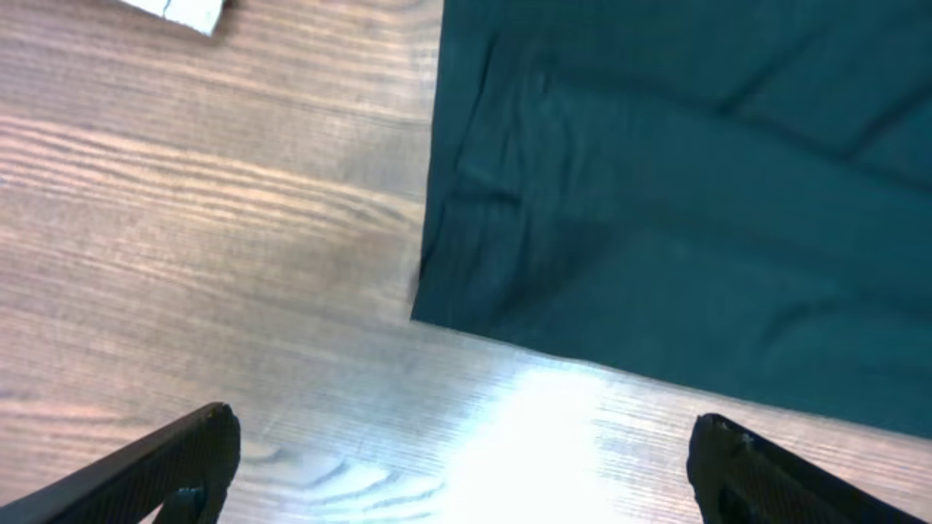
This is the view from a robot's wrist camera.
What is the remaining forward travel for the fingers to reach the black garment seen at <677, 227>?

The remaining forward travel before the fingers are even with the black garment seen at <677, 227> is 176 mm.

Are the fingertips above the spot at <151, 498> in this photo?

Yes.

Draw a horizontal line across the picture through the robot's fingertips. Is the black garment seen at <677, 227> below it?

No.

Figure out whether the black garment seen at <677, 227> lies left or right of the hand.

With the gripper as reference, the black garment seen at <677, 227> sits to the right.

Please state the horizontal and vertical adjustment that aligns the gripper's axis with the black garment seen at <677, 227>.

To line the gripper up with the black garment seen at <677, 227> in its own frame, it should move 118 mm to the right and 26 mm down.

